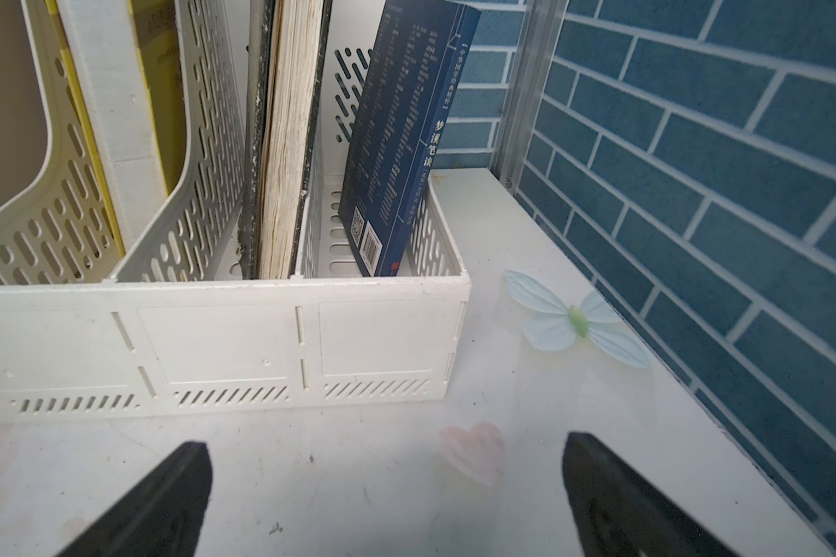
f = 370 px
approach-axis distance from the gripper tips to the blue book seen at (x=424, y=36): 18.9 centimetres
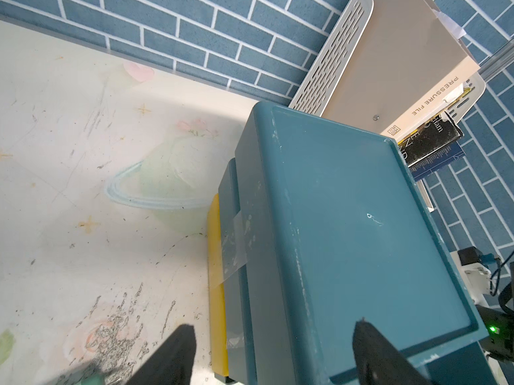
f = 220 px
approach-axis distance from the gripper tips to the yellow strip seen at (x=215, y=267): 15.9 centimetres
